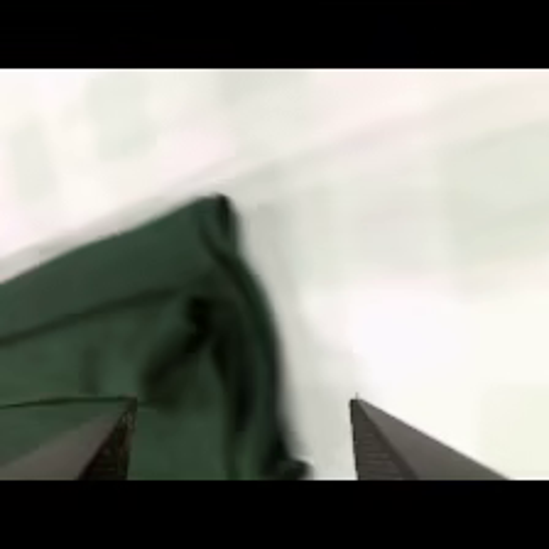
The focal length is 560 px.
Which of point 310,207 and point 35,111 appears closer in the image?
point 310,207

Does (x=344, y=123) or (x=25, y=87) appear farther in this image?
(x=25, y=87)

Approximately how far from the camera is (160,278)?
0.278 metres

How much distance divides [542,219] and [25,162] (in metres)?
0.274

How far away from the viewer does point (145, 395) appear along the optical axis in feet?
1.013

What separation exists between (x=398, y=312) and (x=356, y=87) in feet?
0.272

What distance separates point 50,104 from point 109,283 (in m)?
0.102

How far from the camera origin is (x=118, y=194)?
29.0 centimetres

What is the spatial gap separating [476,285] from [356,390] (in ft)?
0.225

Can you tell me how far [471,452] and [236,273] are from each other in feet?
0.392

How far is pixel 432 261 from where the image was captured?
19.9 centimetres

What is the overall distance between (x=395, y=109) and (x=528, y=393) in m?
0.107

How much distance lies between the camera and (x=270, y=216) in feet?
0.772

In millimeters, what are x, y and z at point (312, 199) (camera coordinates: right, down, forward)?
(29, -41, 221)

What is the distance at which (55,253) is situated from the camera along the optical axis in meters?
0.340

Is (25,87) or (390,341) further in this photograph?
(25,87)

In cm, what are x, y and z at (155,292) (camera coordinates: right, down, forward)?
(-4.2, -0.6, 28.4)

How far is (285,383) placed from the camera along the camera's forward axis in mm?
258

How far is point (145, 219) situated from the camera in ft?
0.931

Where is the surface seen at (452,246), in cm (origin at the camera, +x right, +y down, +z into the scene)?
(7.3, -2.0, 19.3)

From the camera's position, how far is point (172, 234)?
0.872 ft
